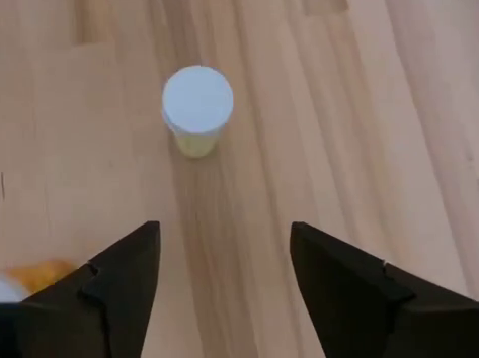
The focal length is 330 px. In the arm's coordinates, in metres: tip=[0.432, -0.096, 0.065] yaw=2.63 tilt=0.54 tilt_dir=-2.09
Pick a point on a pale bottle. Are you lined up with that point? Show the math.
Pale bottle: at (197, 99)
Going straight down, the gripper lands at: (218, 236)
Error right in the image ≈ -0.010 m
Error up in the image ≈ 0.049 m
Image right, in the arm's axes = (cos(yaw), sin(yaw)) = (cos(2.63), sin(2.63)) = (-0.872, 0.490)
Image up, in the arm's axes = (-sin(yaw), cos(yaw)) = (-0.490, -0.872)
Move = error right × image right + error up × image up = -0.010 × (-0.872, 0.490) + 0.049 × (-0.490, -0.872) = (-0.015, -0.048) m
New position = tip + move = (0.432, -0.096) + (-0.015, -0.048) = (0.417, -0.144) m
Distance to move = √((-0.015)² + (-0.048)²) = 0.050 m
Lined up (within 0.02 m)? 0.050 ≥ 0.02, so no
